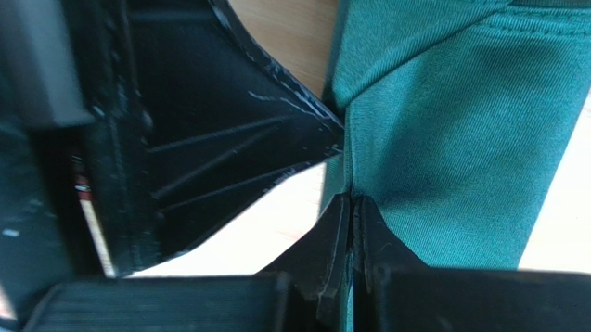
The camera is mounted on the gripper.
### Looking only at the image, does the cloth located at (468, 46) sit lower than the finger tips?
no

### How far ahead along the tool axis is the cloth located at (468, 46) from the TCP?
2.4 cm

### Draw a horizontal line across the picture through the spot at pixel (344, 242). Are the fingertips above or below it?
above

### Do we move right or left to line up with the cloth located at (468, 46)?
right

